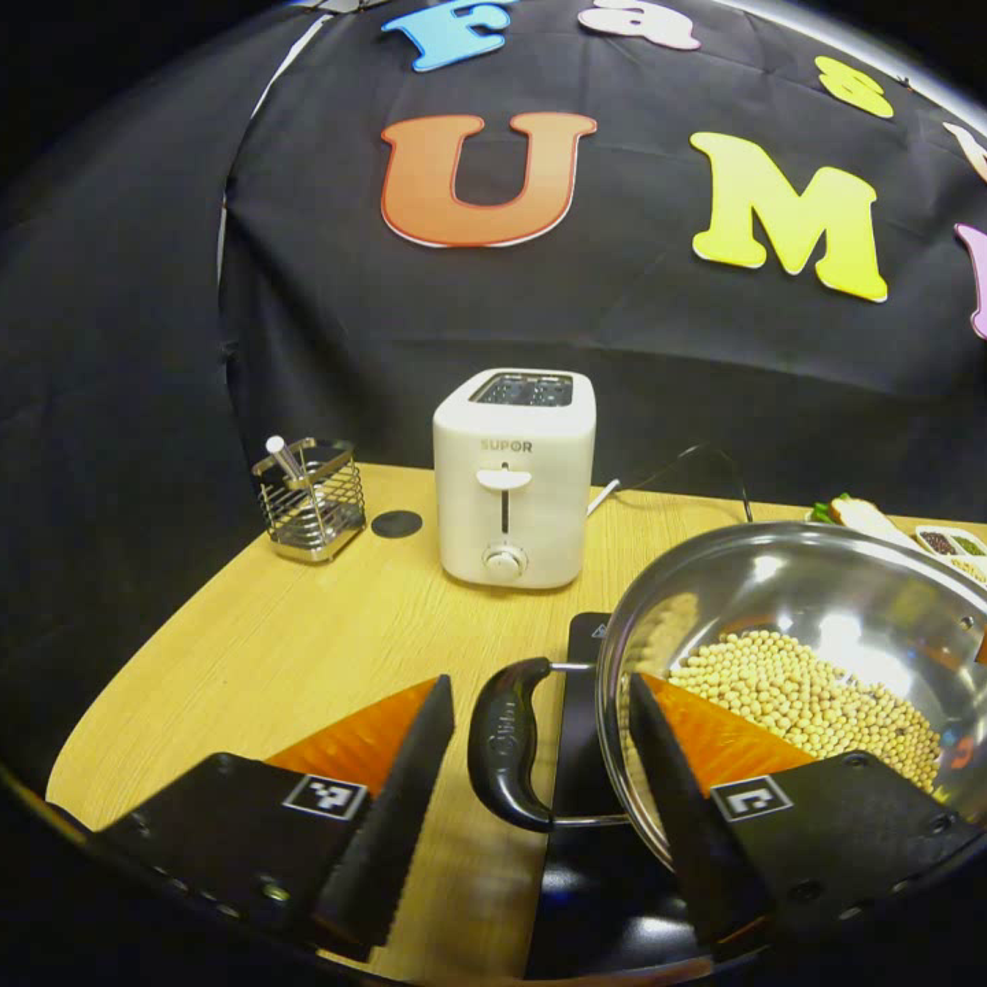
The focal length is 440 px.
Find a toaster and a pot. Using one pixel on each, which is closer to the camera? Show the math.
Toaster: at (517, 416), depth ≈ 27.9 cm
Pot: at (876, 605), depth ≈ 23.6 cm
Comparison: 23.6 < 27.9
Closer to the camera: pot
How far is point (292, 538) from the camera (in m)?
0.330
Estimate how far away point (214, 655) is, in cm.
22.6
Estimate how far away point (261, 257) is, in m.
0.426
